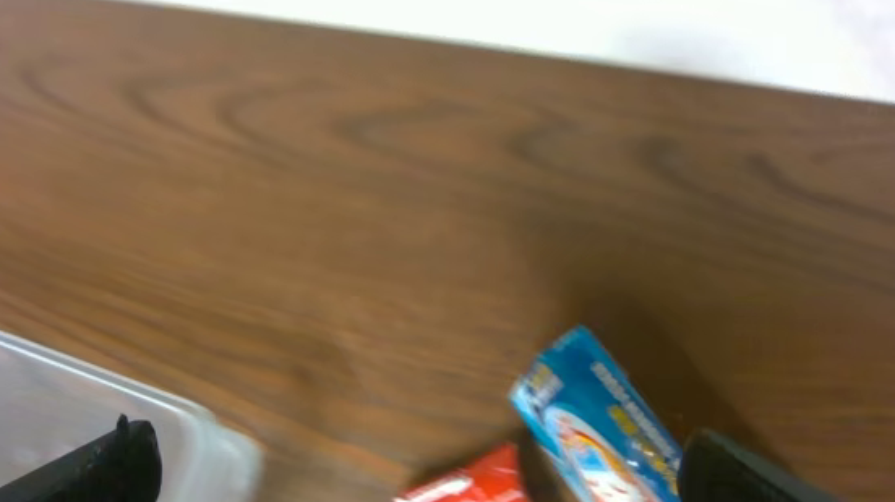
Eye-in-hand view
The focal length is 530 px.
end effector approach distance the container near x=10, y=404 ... 20.6 centimeters.
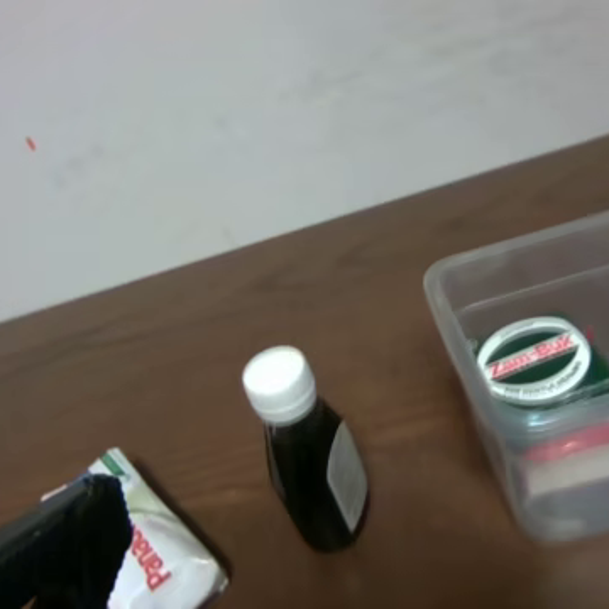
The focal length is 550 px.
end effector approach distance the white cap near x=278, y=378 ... 13.2 centimeters.
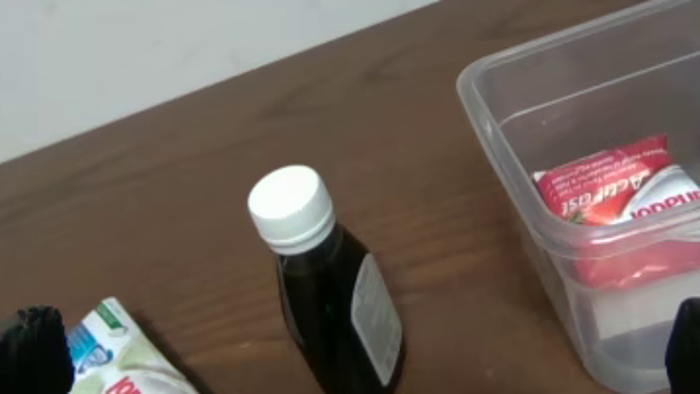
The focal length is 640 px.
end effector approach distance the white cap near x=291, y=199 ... 12.8 centimeters.
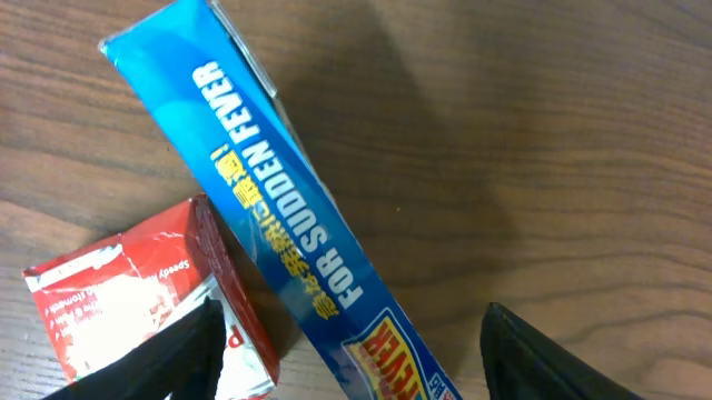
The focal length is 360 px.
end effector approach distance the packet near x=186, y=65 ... 0.8 centimeters.
